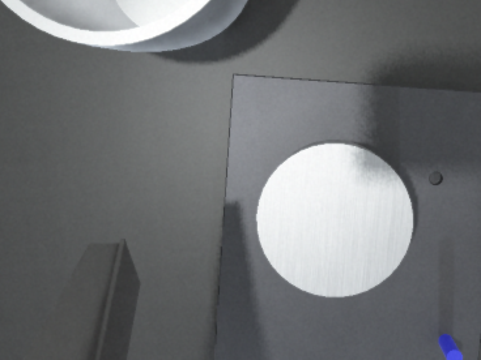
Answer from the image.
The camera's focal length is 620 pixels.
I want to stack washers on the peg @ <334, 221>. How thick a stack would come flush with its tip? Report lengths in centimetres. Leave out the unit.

2.7

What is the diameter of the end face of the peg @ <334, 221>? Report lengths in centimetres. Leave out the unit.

4.4

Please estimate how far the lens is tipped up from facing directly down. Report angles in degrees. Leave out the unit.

10

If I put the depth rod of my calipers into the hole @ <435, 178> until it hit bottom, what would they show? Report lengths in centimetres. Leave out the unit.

0.4

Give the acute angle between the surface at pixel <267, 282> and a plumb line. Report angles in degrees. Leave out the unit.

90

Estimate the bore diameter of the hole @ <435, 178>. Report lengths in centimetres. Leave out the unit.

0.4

